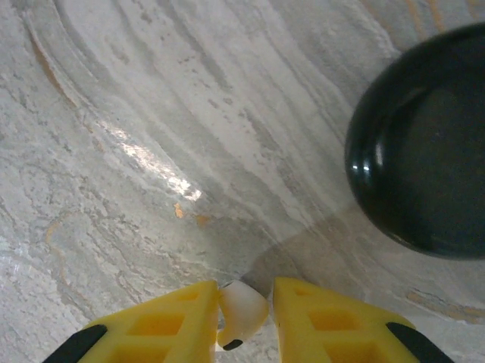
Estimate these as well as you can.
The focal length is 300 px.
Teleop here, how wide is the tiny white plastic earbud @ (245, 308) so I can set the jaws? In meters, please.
About 0.014 meters.
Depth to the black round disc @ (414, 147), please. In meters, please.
Close to 0.058 meters.
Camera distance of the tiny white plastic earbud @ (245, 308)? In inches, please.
It's about 3.5 inches away.
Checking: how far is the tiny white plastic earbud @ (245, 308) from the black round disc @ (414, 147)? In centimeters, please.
Straight line: 6.4 centimeters.
